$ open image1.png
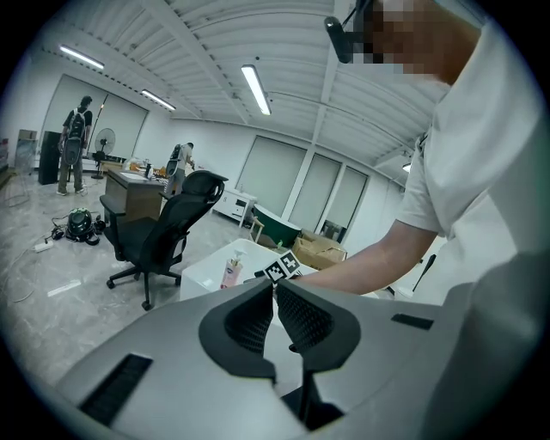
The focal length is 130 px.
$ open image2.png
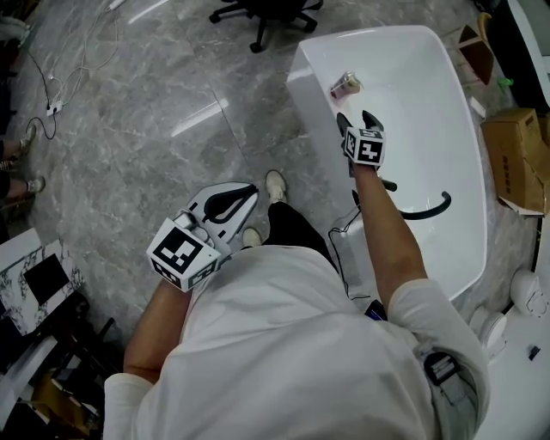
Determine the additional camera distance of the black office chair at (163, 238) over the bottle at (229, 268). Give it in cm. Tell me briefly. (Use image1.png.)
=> Around 14 centimetres, I think.
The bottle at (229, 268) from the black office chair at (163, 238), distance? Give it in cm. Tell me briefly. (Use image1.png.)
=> Straight line: 51 centimetres.
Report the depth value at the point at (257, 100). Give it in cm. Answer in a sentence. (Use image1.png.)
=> It's about 180 centimetres away.
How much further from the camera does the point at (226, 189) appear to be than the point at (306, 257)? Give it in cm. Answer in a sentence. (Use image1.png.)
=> The point at (226, 189) sits 111 centimetres further back.
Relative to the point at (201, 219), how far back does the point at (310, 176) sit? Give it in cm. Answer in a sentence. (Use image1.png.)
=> It's 67 centimetres farther away.
